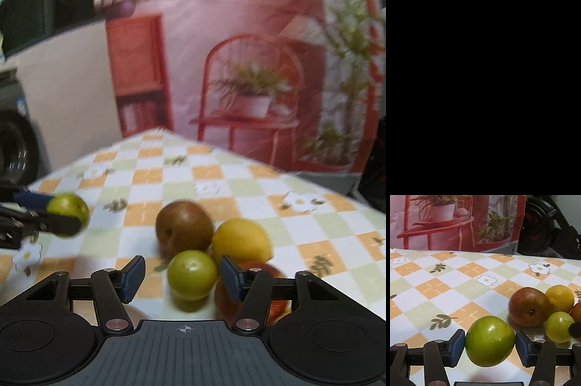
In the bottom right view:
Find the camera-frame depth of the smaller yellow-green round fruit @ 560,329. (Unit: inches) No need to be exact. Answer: Roughly 9 in.
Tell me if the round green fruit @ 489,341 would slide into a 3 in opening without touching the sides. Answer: Yes
